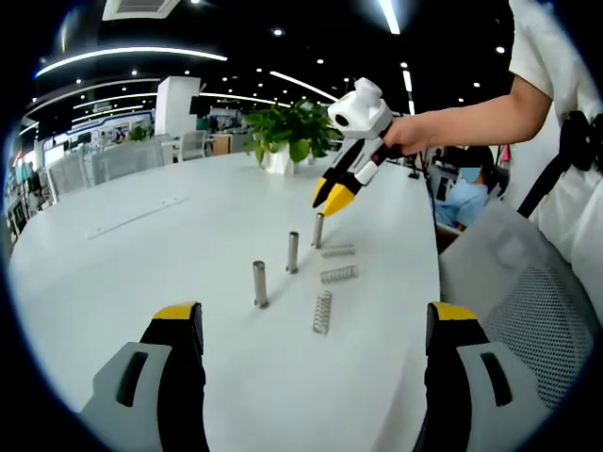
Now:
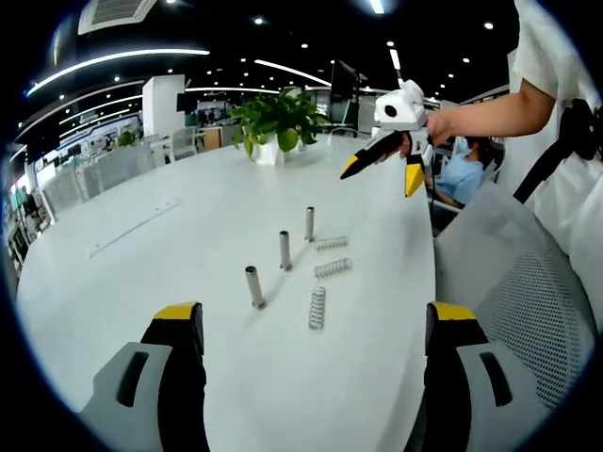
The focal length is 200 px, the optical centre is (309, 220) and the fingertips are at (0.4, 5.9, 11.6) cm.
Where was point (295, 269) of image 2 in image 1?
[300, 273]
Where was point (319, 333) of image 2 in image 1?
[323, 336]
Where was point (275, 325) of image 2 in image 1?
[278, 325]
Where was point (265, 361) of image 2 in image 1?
[264, 361]
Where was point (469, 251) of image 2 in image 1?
[474, 265]
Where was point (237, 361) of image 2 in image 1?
[235, 359]
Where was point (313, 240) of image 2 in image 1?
[320, 247]
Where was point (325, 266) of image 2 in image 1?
[331, 272]
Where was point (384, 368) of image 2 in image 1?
[384, 371]
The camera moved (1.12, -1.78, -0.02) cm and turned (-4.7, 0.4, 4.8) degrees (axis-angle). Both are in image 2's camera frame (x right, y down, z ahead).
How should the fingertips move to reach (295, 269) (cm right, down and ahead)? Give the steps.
Match in image 1: (300, 273)
Lens distortion: small
Without the rotation = (300, 273) rotated by (4.7, -0.4, -4.8) degrees = (302, 256)
Shift in y = 256 - 269 = -13 px
Pixels from centre = 256 - 220 = 36 px
Depth = (focal length * move down - pixels from centre * move ahead) / shift = (200 * (-1.78) - 36 * (-0.02)) / (-13) = (-356 - (-0.72)) / (-13) = -355.28 / (-13) = 27.3 cm
Right of the camera ≈ -2.0 cm
Down from the camera ≈ 6.9 cm
Offset = (right, down, depth) - fingertips = (-2.0, 6.9, 27.3) - (0.4, 5.9, 11.6) = (-2.4, 1.0, 15.7) cm
Between the fingers? no
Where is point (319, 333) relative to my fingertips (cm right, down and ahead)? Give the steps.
Match in image 1: (323, 336)
Lens distortion: large, but it has little effect on this depth
Without the rotation = (323, 336) rotated by (4.7, -0.4, -4.8) degrees = (330, 314)
Shift in y = 314 - 333 = -19 px
Pixels from centre = 314 - 220 = 94 px
Depth = (focal length * move down - pixels from centre * move ahead) / shift = (200 * (-1.78) - 94 * (-0.02)) / (-19) = (-356 - (-1.88)) / (-19) = -354.12 / (-19) = 18.6 cm
Right of the camera ≈ 1.1 cm
Down from the camera ≈ 11.9 cm
Offset = (right, down, depth) - fingertips = (1.1, 11.9, 18.6) - (0.4, 5.9, 11.6) = (0.7, 6.0, 7.0) cm
Between the fingers? no
